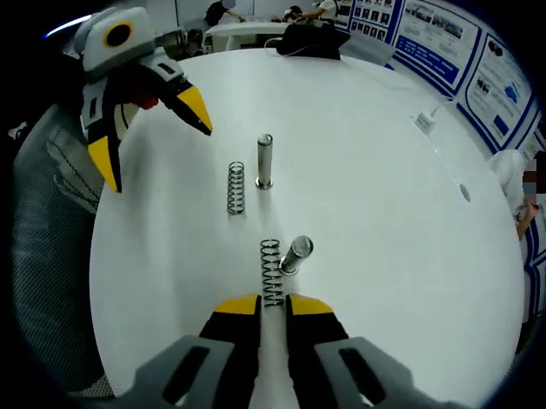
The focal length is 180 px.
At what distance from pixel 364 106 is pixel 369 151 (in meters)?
0.145

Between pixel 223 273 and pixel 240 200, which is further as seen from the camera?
pixel 240 200

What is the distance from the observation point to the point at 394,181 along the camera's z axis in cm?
19.2

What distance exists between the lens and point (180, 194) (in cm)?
16.8

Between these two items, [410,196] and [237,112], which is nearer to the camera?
[410,196]

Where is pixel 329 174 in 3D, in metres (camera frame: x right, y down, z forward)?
(0.060, -0.033, 0.189)

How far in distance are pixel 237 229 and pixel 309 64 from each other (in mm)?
491

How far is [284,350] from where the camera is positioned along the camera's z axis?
0.106 meters

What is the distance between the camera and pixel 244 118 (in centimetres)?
23.2

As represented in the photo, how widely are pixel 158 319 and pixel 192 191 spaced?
12.6cm

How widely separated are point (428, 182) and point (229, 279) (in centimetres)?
28.8

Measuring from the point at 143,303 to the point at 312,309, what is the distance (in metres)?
0.141

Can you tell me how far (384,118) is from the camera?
271 mm

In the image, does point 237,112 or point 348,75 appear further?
point 348,75

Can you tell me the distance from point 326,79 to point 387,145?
0.229 metres

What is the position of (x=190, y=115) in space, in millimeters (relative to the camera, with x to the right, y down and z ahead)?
(-67, -73, 126)

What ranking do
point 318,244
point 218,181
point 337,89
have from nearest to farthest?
1. point 318,244
2. point 218,181
3. point 337,89

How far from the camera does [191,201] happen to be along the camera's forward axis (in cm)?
16.4

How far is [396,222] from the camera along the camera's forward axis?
0.538ft

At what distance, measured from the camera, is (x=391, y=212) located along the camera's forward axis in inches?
6.69

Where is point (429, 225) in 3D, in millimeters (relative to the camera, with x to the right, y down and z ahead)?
(194, 24, 164)

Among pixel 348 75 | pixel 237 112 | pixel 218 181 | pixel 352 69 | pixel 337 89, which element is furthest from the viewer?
pixel 352 69

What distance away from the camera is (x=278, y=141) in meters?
0.210
